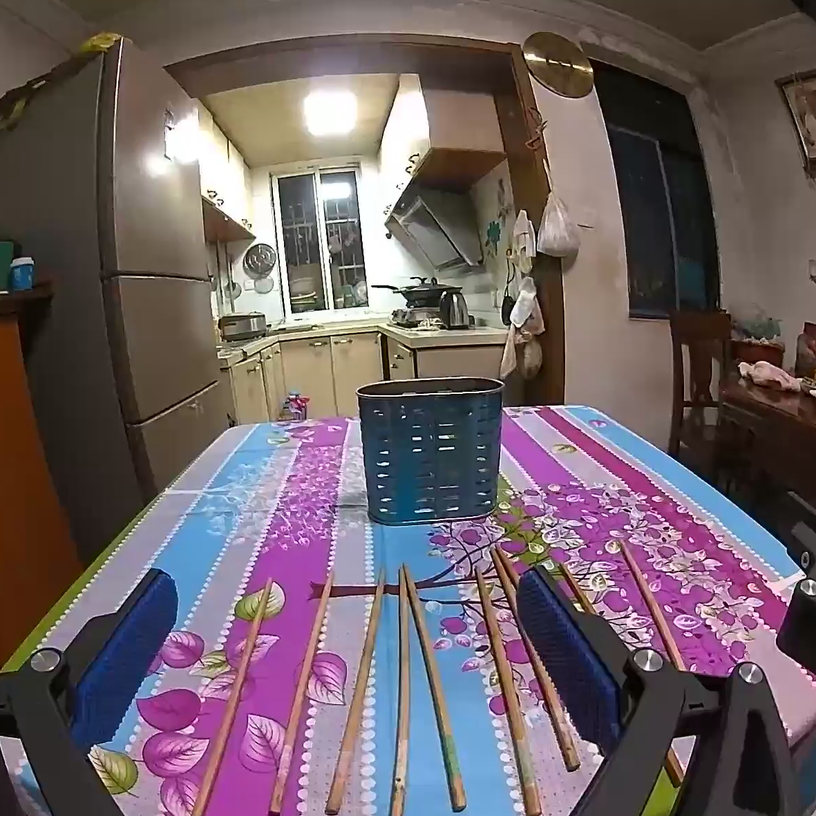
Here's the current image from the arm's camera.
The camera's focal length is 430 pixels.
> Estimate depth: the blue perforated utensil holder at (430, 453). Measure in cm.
About 42.1 centimeters.
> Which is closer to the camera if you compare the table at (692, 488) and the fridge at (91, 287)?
The table.
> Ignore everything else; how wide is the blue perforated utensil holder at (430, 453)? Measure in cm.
About 14.7 centimeters.
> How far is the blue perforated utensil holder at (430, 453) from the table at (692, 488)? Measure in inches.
About 14.8 inches.
